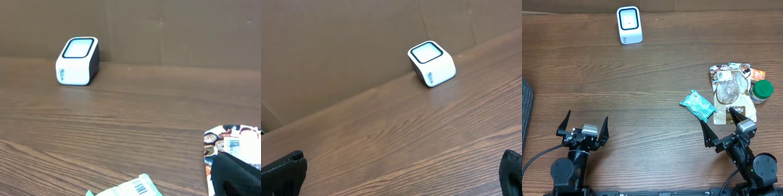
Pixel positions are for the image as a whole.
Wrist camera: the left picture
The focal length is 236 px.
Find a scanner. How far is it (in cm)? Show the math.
Location: (78, 60)
Edge pixels: (56, 61), (99, 61)
Size in pixels = 99 − 56 = 43 px
Actual size ≈ 11.3 cm
Distance from the camera = focal length × actual size / size in pixels = 236 × 11.3 / 43 = 62.0 cm
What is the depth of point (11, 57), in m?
0.864
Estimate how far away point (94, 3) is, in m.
0.646
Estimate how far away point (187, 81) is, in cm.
52.8
